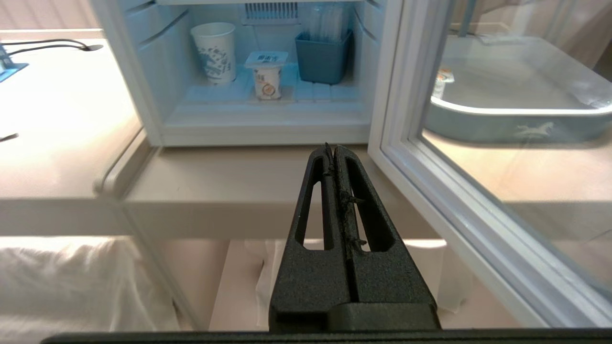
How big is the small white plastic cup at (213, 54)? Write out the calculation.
Physical span ≈ 10.0 cm
Edges: (212, 22), (214, 82)
Span in the image = √((214 - 212)² + (82 - 22)²) = 60 px
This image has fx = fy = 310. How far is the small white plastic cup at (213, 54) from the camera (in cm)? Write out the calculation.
Depth = focal length · physical span / span in the image = 310 · 10.0 / 60 = 51.7 cm
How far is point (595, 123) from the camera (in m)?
0.488
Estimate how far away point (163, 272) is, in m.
0.581
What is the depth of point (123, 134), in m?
0.544
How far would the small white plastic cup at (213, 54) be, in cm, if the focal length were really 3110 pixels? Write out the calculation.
Depth = focal length · physical span / span in the image = 3110 · 10.0 / 60 = 518.3 cm
